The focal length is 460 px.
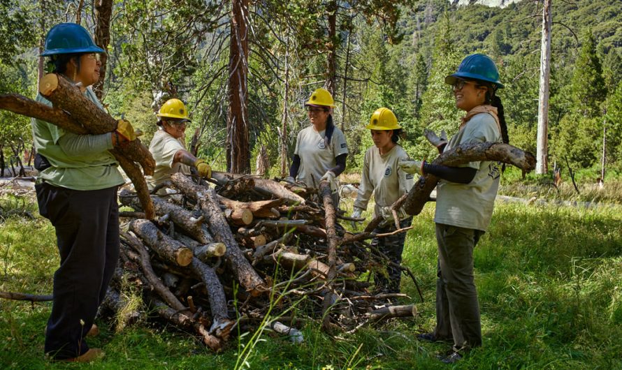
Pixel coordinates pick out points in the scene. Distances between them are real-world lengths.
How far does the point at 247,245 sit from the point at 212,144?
4.60 meters

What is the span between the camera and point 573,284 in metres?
5.23

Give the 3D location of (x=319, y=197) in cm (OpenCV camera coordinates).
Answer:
(10, 14, 517)

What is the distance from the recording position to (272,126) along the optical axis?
762cm

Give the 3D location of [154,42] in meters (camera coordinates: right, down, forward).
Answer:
(-2.74, -2.48, 7.98)

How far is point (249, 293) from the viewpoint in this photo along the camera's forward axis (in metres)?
3.83

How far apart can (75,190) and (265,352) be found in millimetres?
1718

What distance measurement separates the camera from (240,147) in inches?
293

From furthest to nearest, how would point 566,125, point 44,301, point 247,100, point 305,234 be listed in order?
point 566,125 > point 247,100 > point 305,234 > point 44,301

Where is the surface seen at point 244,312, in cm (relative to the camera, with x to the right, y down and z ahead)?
(-55, 107, 383)

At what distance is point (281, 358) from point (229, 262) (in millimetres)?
1156

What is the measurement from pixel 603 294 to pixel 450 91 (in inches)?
1405

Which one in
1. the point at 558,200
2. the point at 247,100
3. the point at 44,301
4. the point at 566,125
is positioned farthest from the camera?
the point at 566,125

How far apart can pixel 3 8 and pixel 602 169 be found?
127 feet

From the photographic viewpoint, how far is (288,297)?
3.87 m

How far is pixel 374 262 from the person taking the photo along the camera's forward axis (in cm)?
452

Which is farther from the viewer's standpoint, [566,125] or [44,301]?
[566,125]

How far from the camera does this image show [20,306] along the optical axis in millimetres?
4230

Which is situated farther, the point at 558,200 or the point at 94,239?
the point at 558,200

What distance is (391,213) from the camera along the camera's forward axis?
4410mm

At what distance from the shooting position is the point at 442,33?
51250 millimetres

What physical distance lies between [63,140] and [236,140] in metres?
4.39

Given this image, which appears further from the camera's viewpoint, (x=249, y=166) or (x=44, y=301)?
(x=249, y=166)
